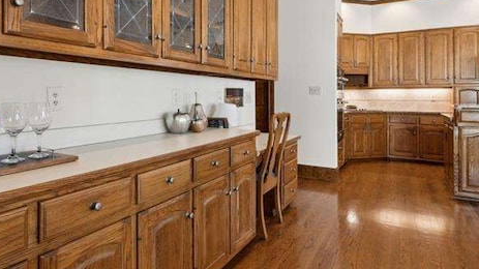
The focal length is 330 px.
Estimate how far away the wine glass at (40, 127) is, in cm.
133.0
